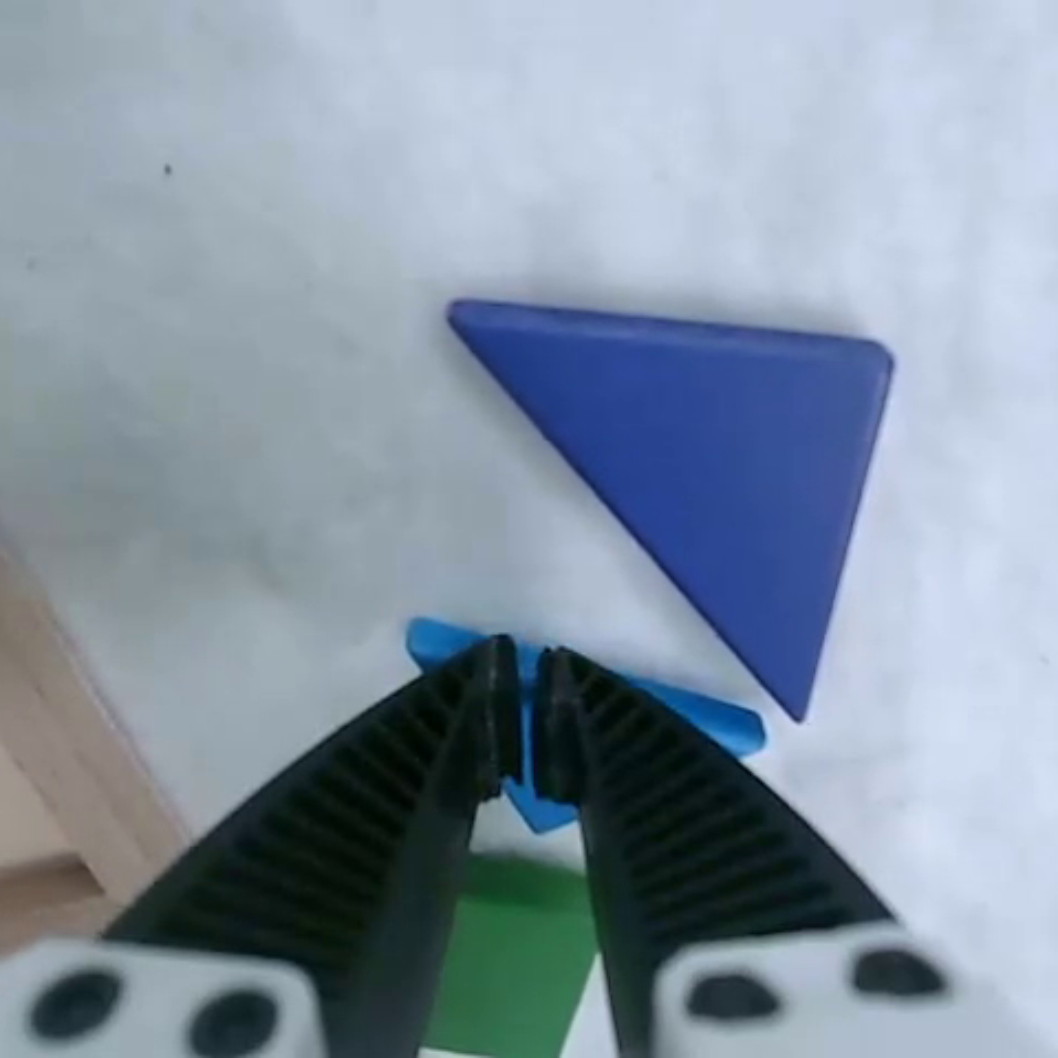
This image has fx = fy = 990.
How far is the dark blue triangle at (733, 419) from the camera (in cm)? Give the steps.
Actual size: about 2.9 cm
Edges: (619, 519), (830, 335)
Apparent size = sqrt((830 - 619)^2 + (519 - 335)^2) = 280 px
Distance from the camera = focal length * actual size / apparent size = 990 * 2.9 / 280 = 10.3 cm
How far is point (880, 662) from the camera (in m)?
0.125
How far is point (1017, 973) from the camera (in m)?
0.149
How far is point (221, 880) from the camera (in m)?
0.086
